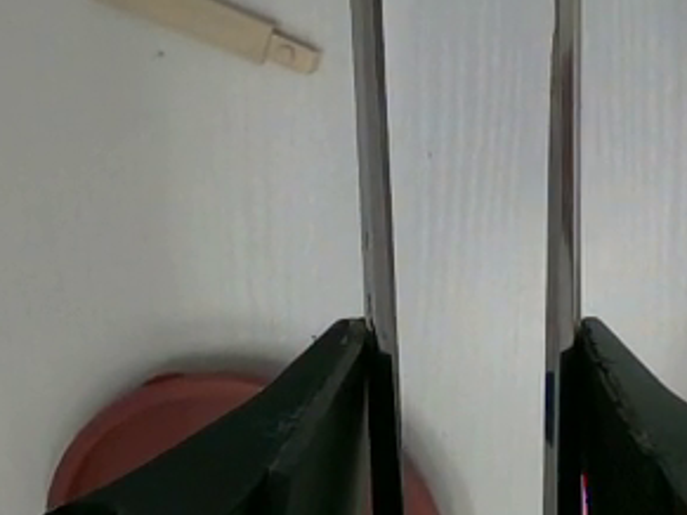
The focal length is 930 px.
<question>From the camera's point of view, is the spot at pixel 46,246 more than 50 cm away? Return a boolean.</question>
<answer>False</answer>
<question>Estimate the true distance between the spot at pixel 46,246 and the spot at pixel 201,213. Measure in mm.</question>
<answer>56 mm.</answer>
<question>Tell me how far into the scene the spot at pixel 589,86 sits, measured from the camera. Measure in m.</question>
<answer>0.261 m.</answer>
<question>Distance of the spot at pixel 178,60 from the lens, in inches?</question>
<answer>11.3 in.</answer>
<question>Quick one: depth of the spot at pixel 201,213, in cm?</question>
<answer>30.2 cm.</answer>
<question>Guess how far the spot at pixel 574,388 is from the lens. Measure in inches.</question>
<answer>5.3 in.</answer>
